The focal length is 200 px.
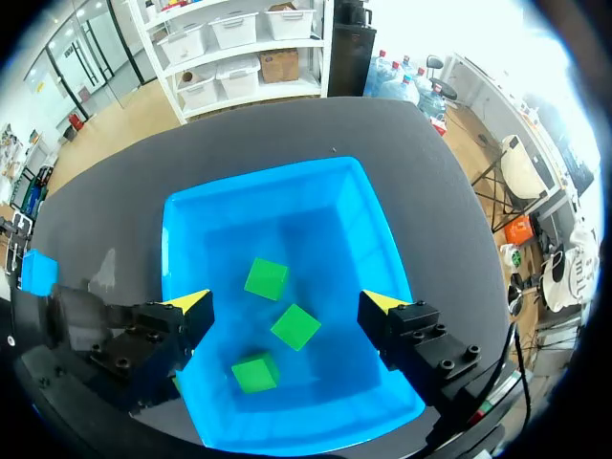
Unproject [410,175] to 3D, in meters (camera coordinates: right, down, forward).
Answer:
(0.159, -0.065, 0.238)

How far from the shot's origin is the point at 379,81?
1.074 meters

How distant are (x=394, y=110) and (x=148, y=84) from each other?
11.324 ft

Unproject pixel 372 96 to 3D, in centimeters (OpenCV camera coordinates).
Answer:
(58.4, -95.1, 121.2)

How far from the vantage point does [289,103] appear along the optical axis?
300mm

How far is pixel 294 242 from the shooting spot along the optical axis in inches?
7.98

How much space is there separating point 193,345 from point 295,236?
14.6cm

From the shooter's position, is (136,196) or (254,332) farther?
(136,196)

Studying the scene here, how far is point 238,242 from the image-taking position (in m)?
0.204

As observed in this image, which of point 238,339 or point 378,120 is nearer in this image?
point 238,339

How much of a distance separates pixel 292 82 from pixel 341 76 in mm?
376

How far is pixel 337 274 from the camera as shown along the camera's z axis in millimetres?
189

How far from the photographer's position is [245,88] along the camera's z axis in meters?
1.126

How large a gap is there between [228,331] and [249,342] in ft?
0.077

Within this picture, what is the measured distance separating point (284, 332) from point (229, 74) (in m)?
1.403

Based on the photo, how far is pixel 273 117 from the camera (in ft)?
0.943

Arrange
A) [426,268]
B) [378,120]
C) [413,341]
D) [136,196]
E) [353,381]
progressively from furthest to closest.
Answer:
1. [378,120]
2. [136,196]
3. [426,268]
4. [353,381]
5. [413,341]

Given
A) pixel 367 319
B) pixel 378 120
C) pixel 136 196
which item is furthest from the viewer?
pixel 378 120

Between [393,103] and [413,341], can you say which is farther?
[393,103]

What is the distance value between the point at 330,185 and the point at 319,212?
4.1cm

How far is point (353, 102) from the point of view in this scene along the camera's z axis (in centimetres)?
30.1

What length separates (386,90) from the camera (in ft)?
3.394

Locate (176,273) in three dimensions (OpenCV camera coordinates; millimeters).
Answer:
(-94, 40, 139)
